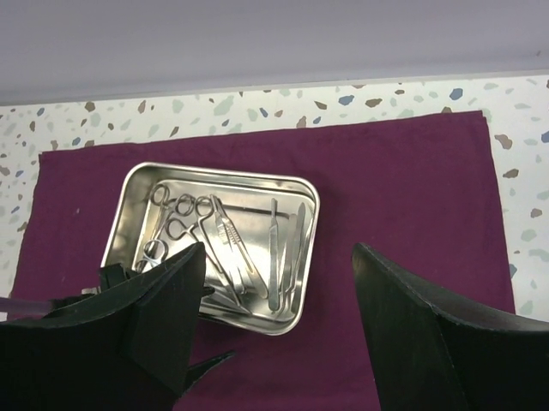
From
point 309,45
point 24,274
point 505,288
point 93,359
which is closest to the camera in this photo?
point 93,359

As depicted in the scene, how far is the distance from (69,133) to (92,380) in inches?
21.56

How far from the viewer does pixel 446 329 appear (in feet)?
0.213

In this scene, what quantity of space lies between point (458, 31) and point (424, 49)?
0.038 metres

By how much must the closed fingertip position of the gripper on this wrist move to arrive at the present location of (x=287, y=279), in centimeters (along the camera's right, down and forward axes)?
(0.8, 5.8, 22.2)

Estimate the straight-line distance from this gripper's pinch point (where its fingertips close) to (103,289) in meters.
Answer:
0.163

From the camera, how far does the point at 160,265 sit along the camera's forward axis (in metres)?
0.113

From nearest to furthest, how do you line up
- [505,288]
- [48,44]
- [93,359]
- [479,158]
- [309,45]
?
[93,359], [505,288], [479,158], [309,45], [48,44]

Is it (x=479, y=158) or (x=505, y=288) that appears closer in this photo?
(x=505, y=288)

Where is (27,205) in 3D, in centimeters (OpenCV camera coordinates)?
(-37.6, -0.7, 49.5)

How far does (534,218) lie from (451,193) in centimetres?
7.9

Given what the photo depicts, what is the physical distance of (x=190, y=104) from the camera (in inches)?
18.16

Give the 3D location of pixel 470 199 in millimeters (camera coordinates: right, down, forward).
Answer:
(193, -12, 342)

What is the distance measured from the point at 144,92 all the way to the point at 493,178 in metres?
0.462

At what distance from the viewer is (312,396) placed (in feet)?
1.109

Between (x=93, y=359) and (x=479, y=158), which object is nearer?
(x=93, y=359)

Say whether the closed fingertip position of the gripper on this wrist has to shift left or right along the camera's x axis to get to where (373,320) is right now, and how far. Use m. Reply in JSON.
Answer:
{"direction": "right", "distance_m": 0.033}

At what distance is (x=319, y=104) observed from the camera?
0.412m

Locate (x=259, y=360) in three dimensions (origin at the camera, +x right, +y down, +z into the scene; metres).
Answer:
(-0.023, 0.160, 0.359)

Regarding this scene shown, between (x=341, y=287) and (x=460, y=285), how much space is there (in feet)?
0.377

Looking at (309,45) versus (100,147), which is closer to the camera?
(309,45)

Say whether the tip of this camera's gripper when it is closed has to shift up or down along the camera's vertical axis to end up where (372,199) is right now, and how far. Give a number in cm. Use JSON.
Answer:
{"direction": "up", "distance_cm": 3.0}

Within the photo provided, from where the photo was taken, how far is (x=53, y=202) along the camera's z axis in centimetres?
47.9

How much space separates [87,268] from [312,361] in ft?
1.028

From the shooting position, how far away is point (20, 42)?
427mm

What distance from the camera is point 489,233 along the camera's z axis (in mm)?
331

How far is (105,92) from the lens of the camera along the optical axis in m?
0.505
